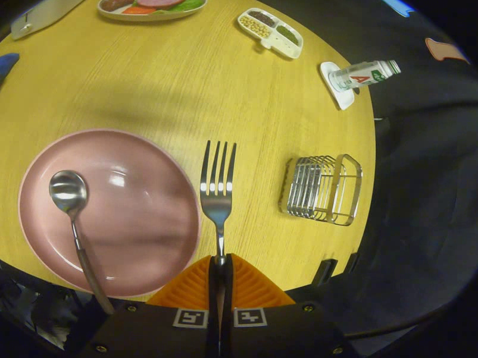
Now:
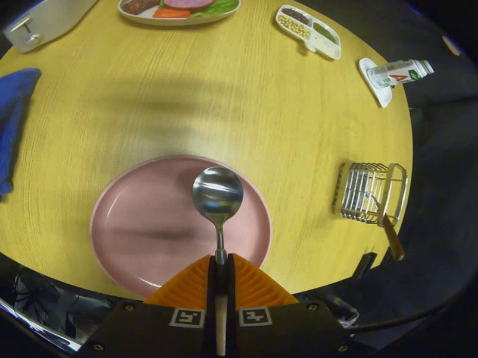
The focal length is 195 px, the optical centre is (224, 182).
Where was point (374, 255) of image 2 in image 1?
[334, 262]
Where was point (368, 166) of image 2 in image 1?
[315, 159]
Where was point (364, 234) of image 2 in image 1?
[320, 237]
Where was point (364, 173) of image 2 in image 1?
[313, 168]
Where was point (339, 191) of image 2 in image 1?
[286, 187]
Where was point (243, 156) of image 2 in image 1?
[176, 141]
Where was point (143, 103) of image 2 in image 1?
[89, 87]
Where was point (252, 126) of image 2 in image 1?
[189, 113]
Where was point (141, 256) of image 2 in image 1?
[68, 240]
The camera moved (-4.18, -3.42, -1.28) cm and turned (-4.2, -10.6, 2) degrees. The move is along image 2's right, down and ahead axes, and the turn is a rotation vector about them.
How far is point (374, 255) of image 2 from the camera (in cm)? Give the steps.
Match in image 1: (334, 262)
Lens distortion: too large to triangulate
Depth by eye ≈ 36.5 cm
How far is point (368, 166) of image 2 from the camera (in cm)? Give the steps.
Match in image 1: (315, 159)
Lens distortion: too large to triangulate
Depth by eye ≈ 26.4 cm
